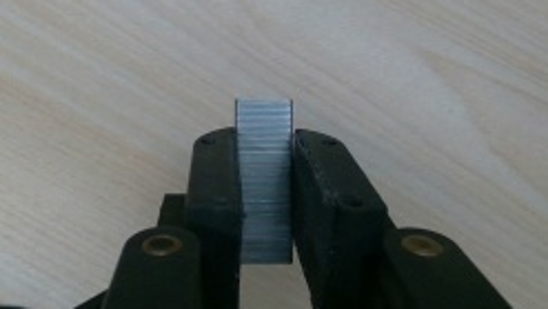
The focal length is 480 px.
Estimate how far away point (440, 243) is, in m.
0.07
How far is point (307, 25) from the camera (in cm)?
15.0
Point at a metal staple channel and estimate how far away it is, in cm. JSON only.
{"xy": [265, 114], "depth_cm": 9.7}
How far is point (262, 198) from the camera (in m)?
0.10
